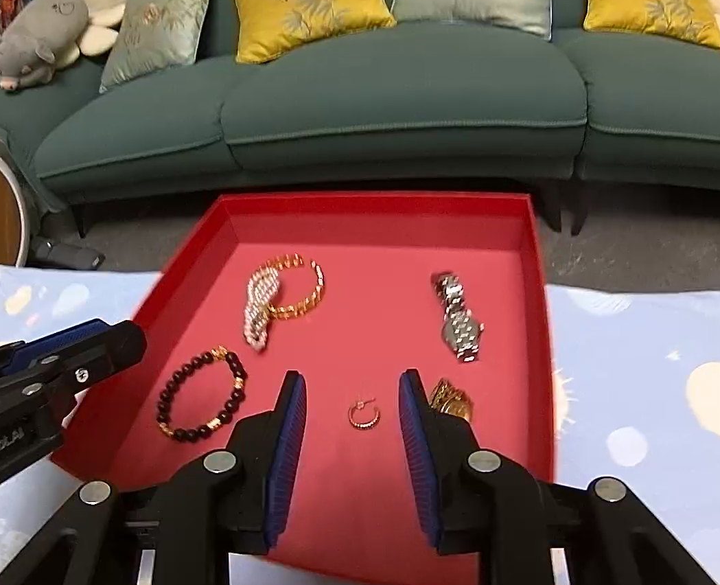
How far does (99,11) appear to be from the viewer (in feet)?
3.596

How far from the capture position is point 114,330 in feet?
0.486

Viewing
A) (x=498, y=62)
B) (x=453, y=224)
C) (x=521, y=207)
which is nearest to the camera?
(x=521, y=207)

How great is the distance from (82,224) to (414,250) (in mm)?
1362

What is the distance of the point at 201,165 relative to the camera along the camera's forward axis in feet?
2.748

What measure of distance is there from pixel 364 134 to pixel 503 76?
0.903ft

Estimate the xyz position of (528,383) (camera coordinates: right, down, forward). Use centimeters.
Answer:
(9.3, 5.1, 21.8)

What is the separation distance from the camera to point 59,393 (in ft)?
0.353

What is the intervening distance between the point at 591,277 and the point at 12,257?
1.532 metres

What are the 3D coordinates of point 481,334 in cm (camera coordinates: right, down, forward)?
(7.5, 2.6, 25.2)

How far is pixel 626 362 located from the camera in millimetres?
216

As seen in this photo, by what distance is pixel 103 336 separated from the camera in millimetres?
143

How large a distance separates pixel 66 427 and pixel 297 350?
15.2cm

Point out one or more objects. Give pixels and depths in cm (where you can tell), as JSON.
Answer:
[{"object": "red tray", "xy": [532, 274]}, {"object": "small gold hoop earring", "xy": [364, 414]}, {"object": "gold bangle", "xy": [305, 285]}, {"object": "dark bead bracelet", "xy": [202, 391]}, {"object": "silver watch", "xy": [458, 317], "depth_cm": 25.6}, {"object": "pearl strand", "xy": [258, 306]}]

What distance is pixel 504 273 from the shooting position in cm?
28.3

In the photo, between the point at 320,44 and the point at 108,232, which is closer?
the point at 320,44

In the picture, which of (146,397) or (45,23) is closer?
(146,397)

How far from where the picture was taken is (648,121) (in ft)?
1.873
